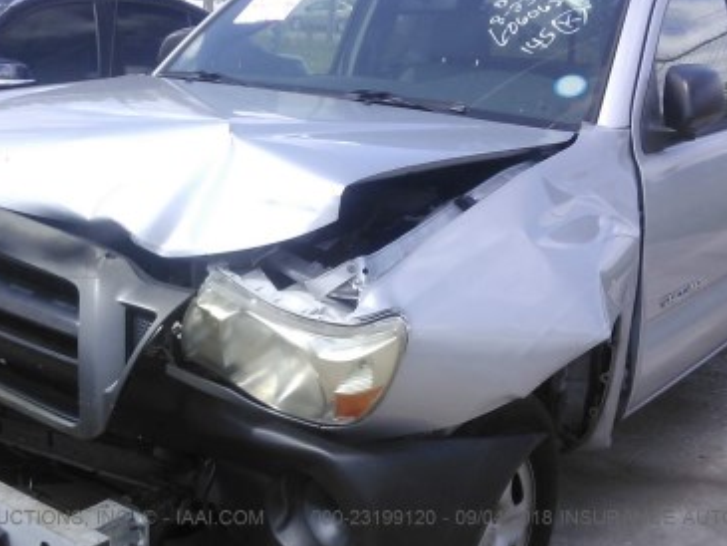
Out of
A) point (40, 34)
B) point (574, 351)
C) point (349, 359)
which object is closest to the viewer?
point (349, 359)

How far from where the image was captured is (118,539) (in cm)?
219

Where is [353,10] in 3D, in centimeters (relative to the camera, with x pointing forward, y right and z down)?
(387, -4, -97)

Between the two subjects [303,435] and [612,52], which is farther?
[612,52]

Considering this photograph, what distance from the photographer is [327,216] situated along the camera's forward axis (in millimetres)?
2230

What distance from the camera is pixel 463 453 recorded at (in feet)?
7.50

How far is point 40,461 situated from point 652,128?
2.02m

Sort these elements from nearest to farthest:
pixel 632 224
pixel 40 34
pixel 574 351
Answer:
pixel 574 351 < pixel 632 224 < pixel 40 34

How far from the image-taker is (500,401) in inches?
91.7

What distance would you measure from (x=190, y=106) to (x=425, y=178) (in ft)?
2.50

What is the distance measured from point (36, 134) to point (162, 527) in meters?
1.02

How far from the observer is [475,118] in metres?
3.17

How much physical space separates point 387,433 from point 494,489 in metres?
0.35

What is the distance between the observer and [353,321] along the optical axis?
205cm

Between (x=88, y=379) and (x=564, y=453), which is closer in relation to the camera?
(x=88, y=379)

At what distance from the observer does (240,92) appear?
11.1 feet

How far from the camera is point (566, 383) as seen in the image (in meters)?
2.96

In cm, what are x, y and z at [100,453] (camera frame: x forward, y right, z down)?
(241, -61, 42)

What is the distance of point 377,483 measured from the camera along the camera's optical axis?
212 centimetres

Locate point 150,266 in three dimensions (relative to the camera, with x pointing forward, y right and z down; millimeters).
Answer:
(2245, -462, -15)

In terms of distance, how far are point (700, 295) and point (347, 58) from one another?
146 cm

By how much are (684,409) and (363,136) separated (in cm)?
266
